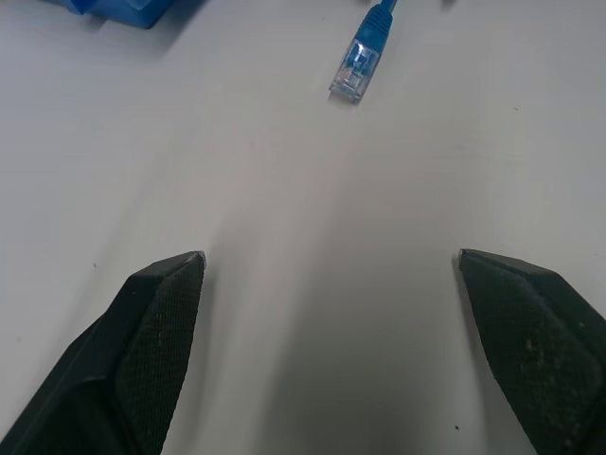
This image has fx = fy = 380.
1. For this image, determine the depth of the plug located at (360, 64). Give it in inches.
5.3
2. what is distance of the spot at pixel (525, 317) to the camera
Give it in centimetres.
7.0
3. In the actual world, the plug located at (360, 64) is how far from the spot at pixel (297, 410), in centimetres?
11.5
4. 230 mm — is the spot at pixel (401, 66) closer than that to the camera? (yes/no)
Yes
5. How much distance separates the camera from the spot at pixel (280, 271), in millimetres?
108
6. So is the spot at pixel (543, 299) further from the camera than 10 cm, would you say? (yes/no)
No
